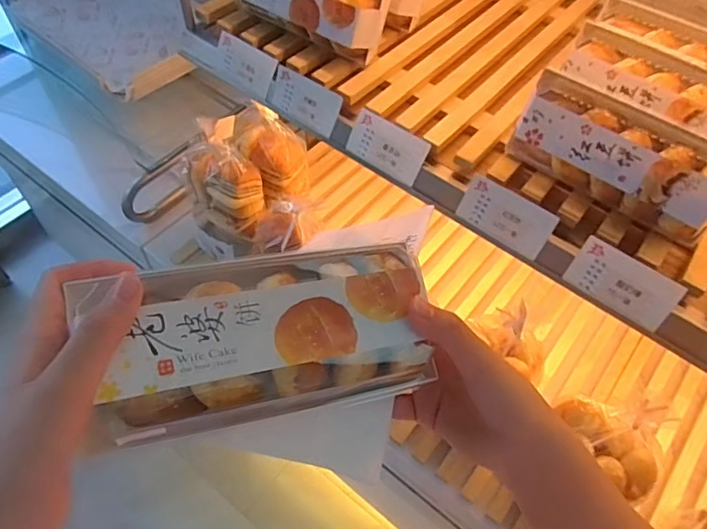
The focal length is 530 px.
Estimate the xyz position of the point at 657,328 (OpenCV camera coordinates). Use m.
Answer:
(0.269, 0.057, 0.469)

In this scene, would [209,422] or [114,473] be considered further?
[114,473]

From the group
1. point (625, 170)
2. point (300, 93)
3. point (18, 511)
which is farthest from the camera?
point (300, 93)

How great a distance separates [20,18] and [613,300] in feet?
3.78

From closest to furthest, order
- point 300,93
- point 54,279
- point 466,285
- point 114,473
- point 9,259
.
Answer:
point 54,279 < point 300,93 < point 466,285 < point 114,473 < point 9,259

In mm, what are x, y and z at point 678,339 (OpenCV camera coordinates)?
(284, 66, 464)

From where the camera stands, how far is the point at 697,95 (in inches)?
19.18

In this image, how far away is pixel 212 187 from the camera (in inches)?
29.23

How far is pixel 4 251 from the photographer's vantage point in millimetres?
1635

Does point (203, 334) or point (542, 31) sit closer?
point (203, 334)

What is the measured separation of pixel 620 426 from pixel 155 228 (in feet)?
2.60

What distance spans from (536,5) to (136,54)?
2.399 feet

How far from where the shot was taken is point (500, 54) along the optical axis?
0.65 metres

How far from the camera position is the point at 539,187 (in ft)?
1.65

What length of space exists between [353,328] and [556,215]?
29.7cm

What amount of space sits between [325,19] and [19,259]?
151.4 cm

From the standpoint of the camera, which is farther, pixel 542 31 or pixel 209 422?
pixel 542 31

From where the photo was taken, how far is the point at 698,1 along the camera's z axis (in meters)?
0.72

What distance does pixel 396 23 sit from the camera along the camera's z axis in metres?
0.63

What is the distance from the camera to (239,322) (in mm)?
258

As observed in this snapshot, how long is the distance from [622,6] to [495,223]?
27.9 cm

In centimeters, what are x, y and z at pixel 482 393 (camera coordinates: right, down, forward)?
(7.1, 7.2, 29.4)

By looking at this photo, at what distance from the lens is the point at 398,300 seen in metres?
0.28
